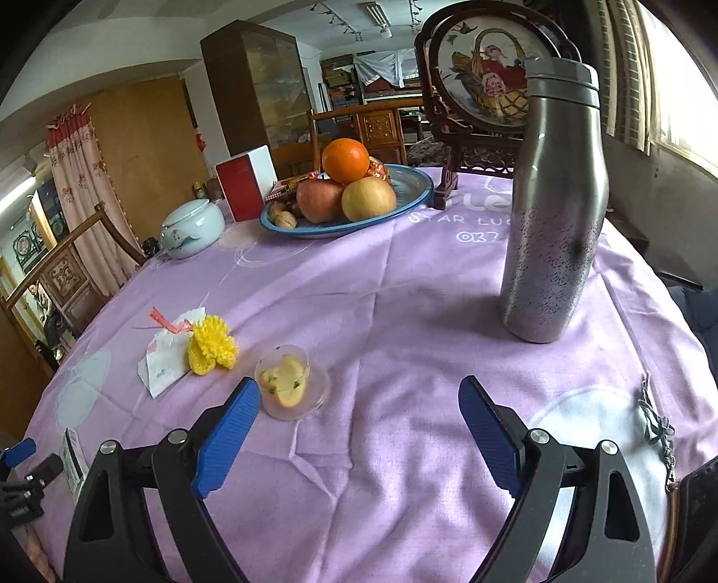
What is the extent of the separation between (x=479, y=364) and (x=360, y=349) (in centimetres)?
9.8

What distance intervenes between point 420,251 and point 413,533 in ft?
0.956

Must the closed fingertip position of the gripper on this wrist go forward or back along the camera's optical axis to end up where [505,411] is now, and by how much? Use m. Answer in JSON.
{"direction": "back", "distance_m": 0.048}

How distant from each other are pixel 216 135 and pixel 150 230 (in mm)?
1067

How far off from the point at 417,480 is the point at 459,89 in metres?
0.474

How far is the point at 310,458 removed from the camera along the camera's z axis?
0.533 ft

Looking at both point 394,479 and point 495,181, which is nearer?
point 394,479

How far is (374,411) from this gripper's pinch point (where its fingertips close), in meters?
0.065

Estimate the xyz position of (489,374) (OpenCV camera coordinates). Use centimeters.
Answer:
(9.6, 5.1, 18.5)

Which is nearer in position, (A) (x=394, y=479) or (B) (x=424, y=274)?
(A) (x=394, y=479)

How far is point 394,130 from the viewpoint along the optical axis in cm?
95.4

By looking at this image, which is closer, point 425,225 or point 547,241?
point 547,241

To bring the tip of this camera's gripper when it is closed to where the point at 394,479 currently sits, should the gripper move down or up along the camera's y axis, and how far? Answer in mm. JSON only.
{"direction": "down", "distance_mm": 69}

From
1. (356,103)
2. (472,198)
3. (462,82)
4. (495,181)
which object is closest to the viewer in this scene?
(462,82)

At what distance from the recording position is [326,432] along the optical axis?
0.176m

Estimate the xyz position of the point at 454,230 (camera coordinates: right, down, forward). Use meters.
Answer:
(0.130, -0.103, 0.355)

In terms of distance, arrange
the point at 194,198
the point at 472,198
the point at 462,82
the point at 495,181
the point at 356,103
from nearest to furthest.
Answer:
the point at 462,82 < the point at 472,198 < the point at 495,181 < the point at 194,198 < the point at 356,103

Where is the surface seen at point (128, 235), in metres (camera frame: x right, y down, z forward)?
(-1.544, -0.471, 1.313)

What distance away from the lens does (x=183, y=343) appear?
24.4 cm

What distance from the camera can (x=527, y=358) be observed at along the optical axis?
18.6cm

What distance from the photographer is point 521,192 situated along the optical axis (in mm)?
149

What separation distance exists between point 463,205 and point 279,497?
453 millimetres

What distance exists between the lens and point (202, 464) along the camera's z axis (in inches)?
2.43

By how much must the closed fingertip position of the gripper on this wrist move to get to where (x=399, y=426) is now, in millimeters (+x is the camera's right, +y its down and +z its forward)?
(25, 44, 40)

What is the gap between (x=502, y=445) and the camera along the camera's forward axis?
70 mm

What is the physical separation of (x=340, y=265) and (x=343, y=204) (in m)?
0.118

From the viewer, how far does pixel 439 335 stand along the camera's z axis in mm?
221
